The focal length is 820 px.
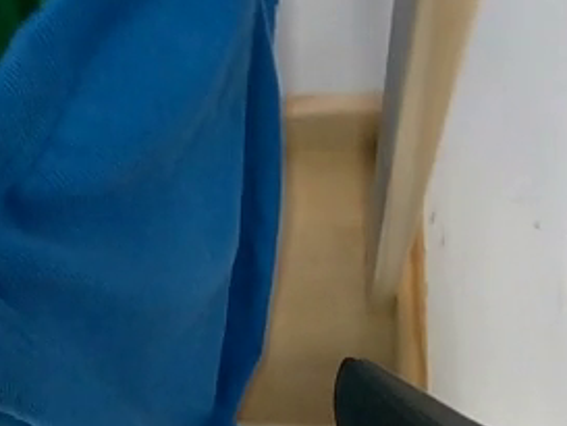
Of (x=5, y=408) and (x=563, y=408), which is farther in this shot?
(x=563, y=408)

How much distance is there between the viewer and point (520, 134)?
601mm

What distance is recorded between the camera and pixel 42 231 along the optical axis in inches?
7.24

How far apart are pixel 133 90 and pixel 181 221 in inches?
1.81

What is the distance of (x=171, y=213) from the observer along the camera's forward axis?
0.762 feet

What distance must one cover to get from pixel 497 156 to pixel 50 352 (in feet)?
1.524

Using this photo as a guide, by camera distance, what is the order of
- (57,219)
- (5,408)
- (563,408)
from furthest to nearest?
(563,408) → (57,219) → (5,408)

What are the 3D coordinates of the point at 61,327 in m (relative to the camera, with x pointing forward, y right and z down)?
(0.190, -0.053, 0.027)

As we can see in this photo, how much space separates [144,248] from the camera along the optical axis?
22.1 cm

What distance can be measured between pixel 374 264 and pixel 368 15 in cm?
25.9

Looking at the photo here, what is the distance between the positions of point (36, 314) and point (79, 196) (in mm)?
31

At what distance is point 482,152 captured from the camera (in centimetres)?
59.7

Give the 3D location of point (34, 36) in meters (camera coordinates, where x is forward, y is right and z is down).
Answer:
(0.181, -0.056, -0.040)

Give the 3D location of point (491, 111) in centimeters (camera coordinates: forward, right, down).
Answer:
(61.0, 14.3, -7.0)

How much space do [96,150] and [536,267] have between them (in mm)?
424

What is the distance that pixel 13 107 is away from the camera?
17.3cm

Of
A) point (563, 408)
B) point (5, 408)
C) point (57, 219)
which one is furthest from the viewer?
point (563, 408)

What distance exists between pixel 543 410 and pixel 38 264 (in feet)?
1.380

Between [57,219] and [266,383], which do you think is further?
[266,383]

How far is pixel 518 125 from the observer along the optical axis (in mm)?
604

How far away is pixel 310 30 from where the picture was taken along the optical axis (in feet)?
2.123

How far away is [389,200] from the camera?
362 mm
